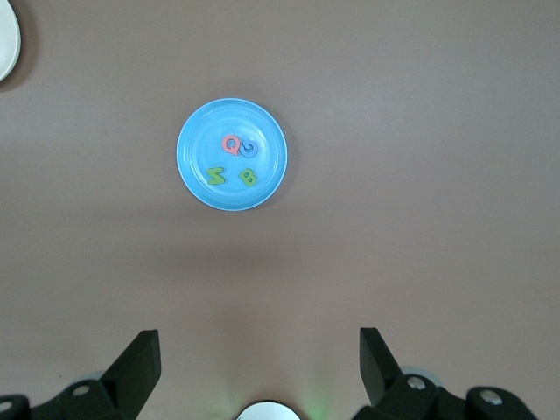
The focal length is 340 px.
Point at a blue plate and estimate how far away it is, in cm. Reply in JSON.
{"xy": [232, 150], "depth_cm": 61.5}
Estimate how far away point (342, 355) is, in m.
0.683
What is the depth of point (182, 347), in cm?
70.1
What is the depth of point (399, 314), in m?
0.660
